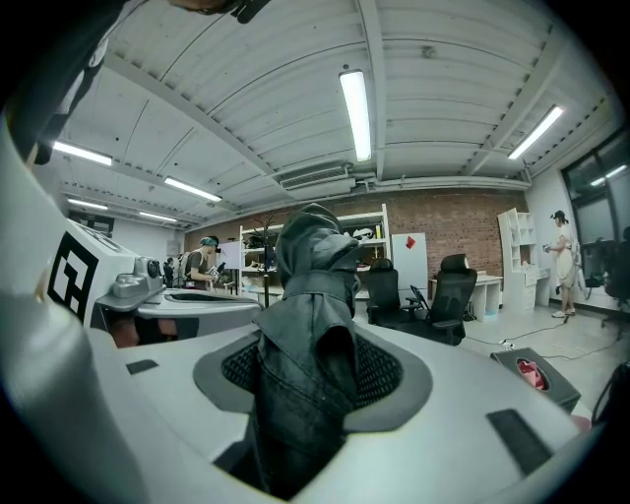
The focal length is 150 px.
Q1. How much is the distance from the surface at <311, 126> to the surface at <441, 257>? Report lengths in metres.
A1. 3.12 m

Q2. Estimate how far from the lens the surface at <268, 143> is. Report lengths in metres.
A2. 1.91 m

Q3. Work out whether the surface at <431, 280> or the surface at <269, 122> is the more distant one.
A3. The surface at <431, 280>

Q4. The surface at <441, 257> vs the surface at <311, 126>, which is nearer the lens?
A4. The surface at <311, 126>

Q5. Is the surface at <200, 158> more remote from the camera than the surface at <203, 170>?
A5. No

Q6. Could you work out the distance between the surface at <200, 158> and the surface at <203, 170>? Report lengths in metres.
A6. 0.37 m

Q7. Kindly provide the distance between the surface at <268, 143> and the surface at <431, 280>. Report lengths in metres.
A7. 3.64 m

